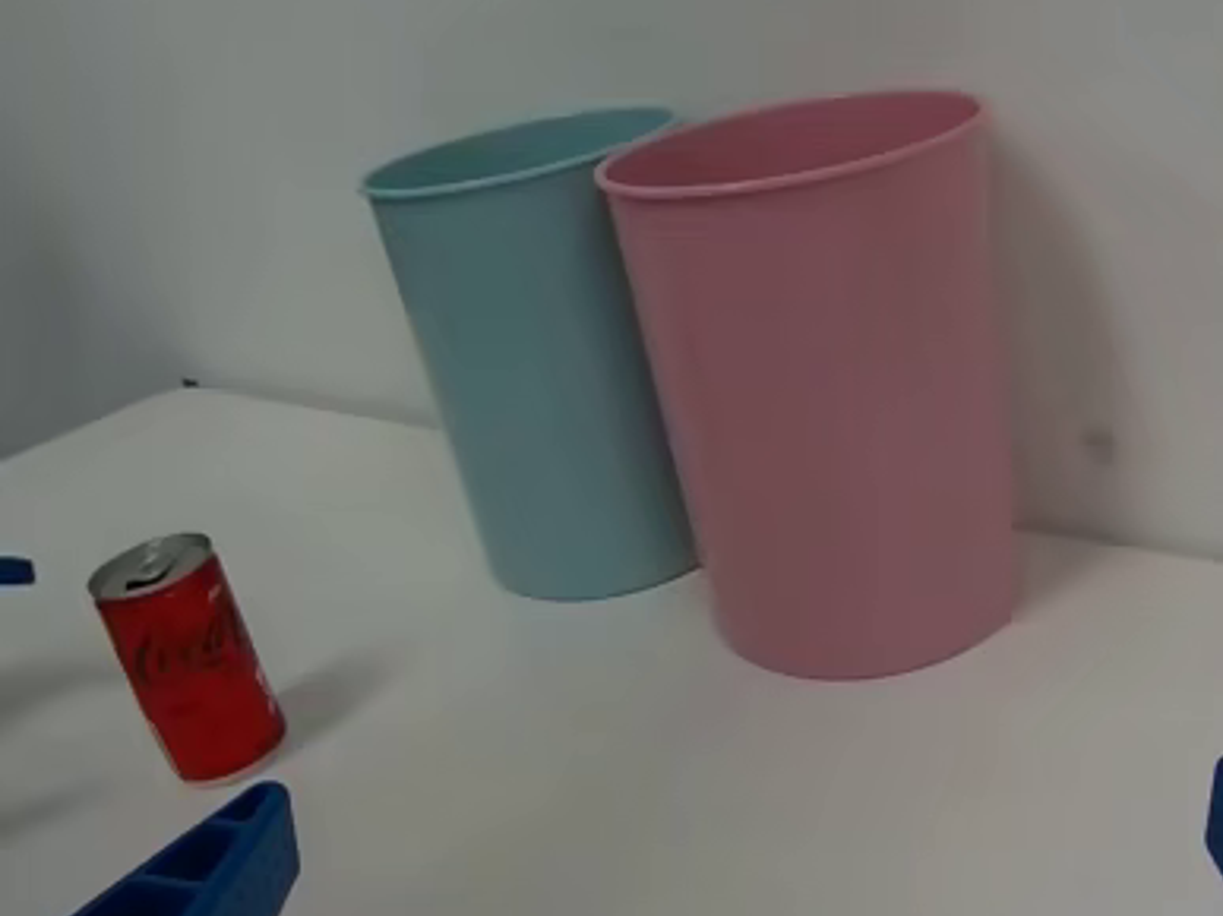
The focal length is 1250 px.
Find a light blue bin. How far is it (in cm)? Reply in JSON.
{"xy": [538, 352], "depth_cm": 58.5}
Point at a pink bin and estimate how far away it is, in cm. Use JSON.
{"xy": [829, 383], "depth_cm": 48.0}
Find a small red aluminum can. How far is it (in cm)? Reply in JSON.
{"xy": [184, 661], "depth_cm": 53.6}
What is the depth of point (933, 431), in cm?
50.2
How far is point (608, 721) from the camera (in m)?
0.55
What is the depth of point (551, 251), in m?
0.56
